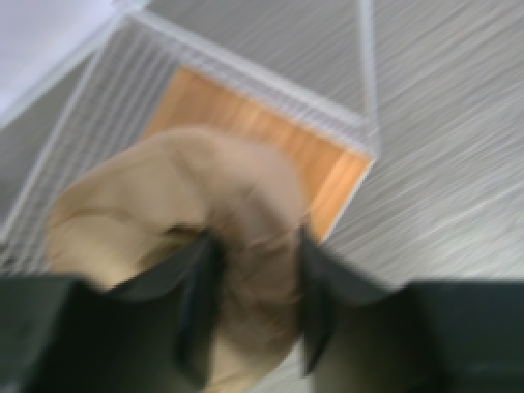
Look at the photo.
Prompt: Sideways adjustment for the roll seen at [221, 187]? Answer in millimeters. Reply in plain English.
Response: With respect to the gripper tips, the lateral displacement of the roll seen at [221, 187] is 14 millimeters left.

